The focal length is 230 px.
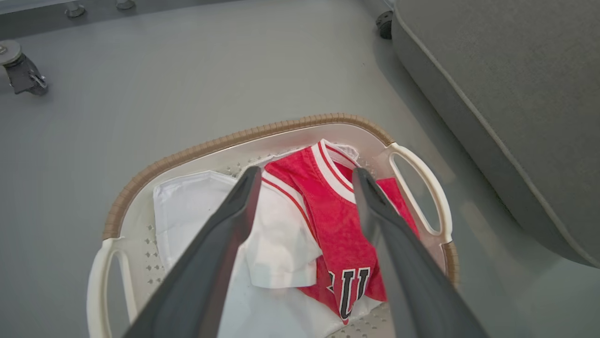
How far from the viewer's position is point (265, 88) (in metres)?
0.446

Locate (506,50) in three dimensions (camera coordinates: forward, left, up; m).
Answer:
(0.293, -0.270, 0.146)

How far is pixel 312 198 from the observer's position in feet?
0.766

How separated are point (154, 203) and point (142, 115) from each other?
0.242 metres

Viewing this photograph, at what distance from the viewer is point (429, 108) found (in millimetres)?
499

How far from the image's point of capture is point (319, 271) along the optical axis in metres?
0.258

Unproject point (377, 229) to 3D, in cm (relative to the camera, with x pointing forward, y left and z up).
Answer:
(8.0, -2.7, -2.4)

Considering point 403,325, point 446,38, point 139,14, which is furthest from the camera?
point 139,14

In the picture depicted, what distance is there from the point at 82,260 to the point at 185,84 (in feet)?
1.028

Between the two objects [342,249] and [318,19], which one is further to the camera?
[318,19]

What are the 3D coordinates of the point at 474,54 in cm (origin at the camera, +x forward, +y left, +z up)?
(32.9, -25.3, 15.5)

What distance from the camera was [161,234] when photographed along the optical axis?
0.233 meters

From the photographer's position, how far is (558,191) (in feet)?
0.962

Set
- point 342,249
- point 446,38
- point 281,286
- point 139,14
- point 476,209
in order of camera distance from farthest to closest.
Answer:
1. point 139,14
2. point 476,209
3. point 446,38
4. point 281,286
5. point 342,249

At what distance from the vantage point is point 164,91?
406mm

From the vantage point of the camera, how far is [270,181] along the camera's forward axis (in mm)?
259

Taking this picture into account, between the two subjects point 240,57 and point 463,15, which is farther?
point 240,57

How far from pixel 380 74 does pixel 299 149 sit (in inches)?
14.37

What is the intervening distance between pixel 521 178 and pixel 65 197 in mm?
669

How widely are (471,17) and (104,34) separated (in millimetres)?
646

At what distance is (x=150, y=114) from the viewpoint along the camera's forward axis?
0.384 metres

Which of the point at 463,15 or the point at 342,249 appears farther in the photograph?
the point at 463,15

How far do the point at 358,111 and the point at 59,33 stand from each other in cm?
61.4
